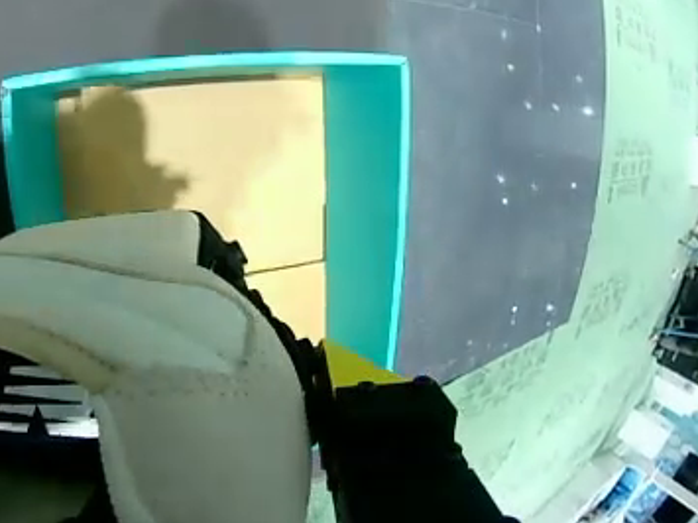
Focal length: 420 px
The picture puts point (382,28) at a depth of 42.2 cm.
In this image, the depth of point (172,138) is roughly 35.8 cm.
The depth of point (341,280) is 45.8 cm.
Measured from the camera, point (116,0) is 28.7 cm away.
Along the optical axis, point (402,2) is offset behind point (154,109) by 8.2 cm.
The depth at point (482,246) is 65.4 cm.
